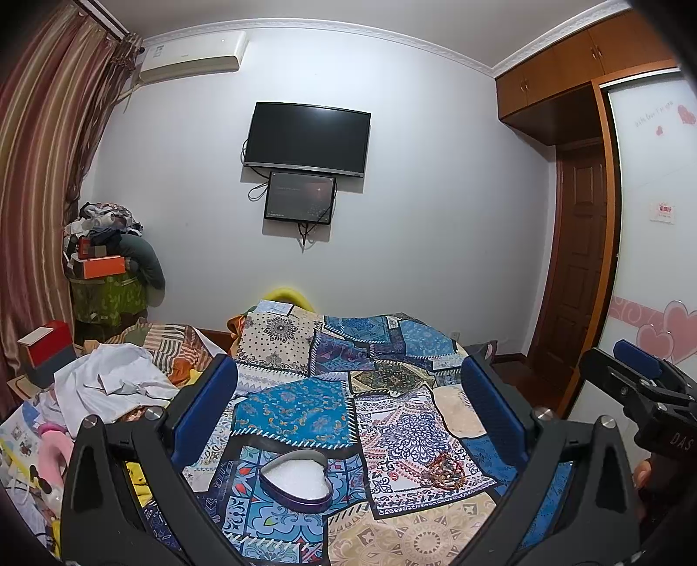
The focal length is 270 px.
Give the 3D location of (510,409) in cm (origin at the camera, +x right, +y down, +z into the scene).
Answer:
(5.4, 4.3, 7.0)

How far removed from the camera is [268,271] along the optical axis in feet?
5.31

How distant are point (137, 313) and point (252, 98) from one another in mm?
1591

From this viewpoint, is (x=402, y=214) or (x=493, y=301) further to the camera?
(x=493, y=301)

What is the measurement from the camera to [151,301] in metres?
1.51

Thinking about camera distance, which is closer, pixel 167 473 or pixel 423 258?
pixel 167 473

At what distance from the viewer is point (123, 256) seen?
1.13 m

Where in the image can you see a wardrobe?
(654, 218)

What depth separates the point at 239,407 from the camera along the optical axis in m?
0.42

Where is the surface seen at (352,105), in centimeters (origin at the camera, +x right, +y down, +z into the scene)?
(2.4, -115.2, 147.9)

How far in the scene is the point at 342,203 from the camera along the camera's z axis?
1.60 meters

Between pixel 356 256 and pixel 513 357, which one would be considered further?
pixel 513 357

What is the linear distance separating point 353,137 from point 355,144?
0.151ft

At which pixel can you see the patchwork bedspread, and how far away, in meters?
(305, 405), 0.473 meters

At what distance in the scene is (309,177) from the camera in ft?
4.82

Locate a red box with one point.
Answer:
[44,348]

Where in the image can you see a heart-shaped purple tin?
(295, 480)

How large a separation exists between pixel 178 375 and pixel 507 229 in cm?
226.4

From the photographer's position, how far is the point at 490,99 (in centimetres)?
159.0

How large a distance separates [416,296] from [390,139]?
107.8cm

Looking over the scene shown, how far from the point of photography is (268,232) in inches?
61.80
